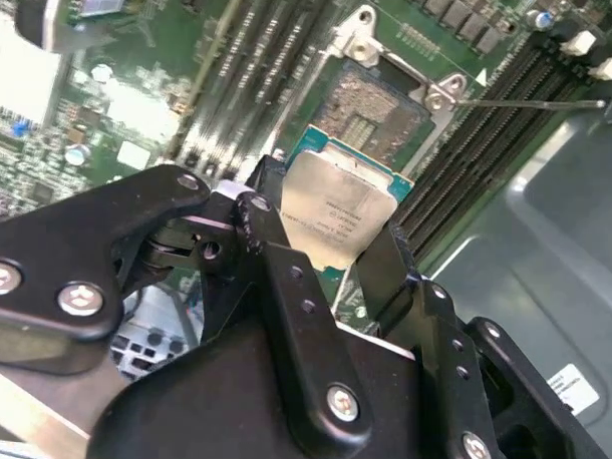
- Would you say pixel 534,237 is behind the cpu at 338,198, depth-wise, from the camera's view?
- yep
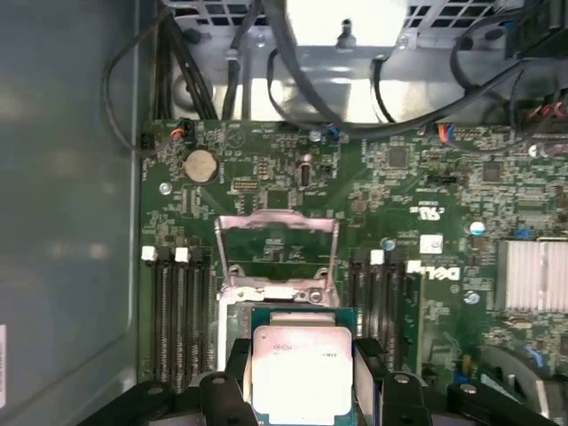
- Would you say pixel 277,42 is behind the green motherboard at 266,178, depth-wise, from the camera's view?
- nope
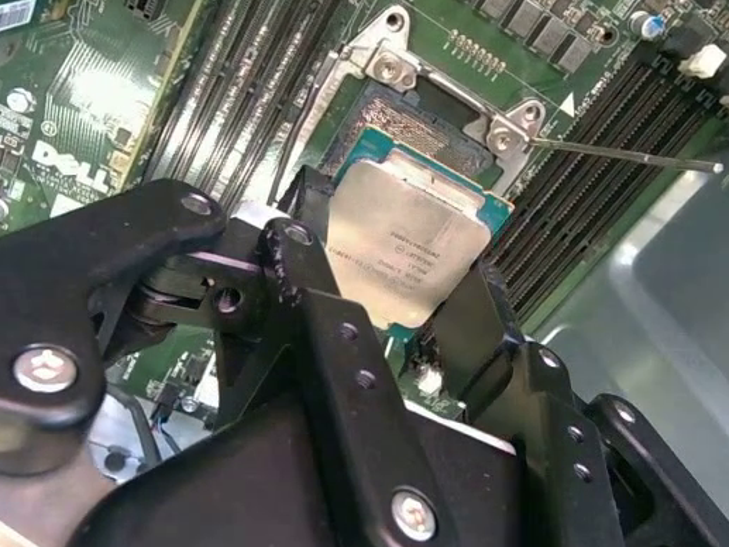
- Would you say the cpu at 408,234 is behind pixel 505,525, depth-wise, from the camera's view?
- yep
